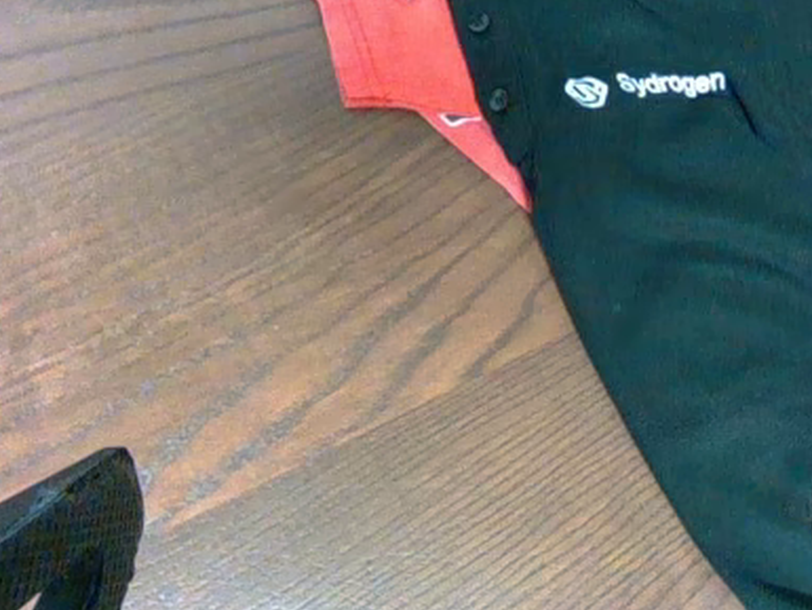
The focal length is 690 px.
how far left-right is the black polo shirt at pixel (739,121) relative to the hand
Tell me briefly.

About 13.9 centimetres to the right.

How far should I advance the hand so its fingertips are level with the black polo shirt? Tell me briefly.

Close to 28.1 centimetres.

